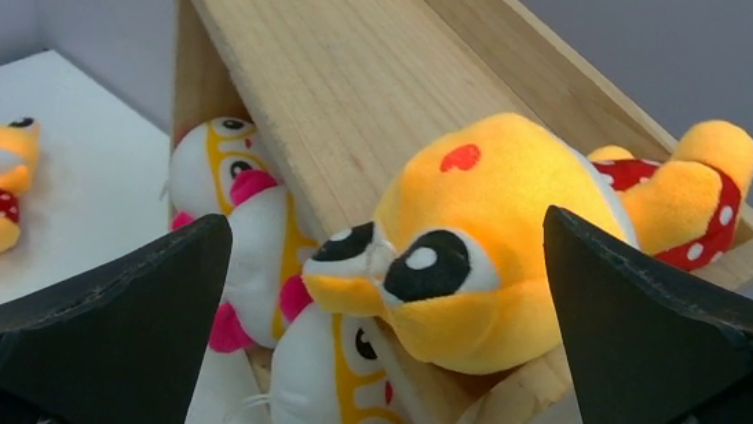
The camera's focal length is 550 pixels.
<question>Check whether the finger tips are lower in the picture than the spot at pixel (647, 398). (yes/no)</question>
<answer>No.</answer>
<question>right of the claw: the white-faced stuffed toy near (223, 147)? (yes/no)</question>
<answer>no</answer>
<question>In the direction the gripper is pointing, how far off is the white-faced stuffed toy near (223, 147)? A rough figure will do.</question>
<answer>About 0.22 m along the axis.</answer>
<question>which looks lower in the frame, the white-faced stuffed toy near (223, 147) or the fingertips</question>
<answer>In the frame, the fingertips appear lower than the white-faced stuffed toy near (223, 147).</answer>
